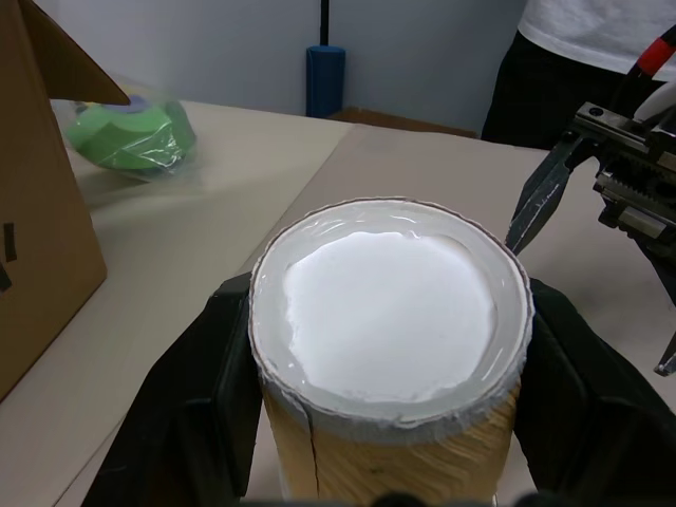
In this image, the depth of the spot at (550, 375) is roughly 0.067 m.
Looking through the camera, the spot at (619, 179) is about 0.178 m away.
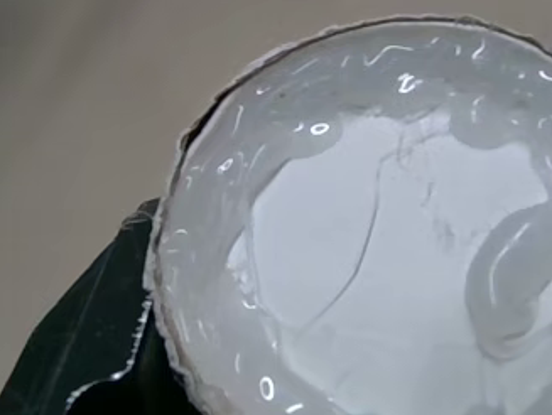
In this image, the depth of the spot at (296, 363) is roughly 0.068 m.
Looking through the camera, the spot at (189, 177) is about 0.077 m away.
